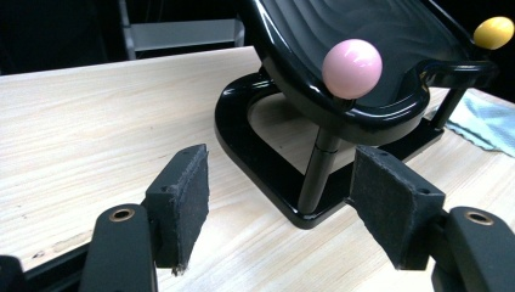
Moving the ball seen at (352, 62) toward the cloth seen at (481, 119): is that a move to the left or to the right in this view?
right
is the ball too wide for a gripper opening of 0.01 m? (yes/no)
Yes
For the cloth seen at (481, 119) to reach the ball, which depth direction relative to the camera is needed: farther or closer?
closer
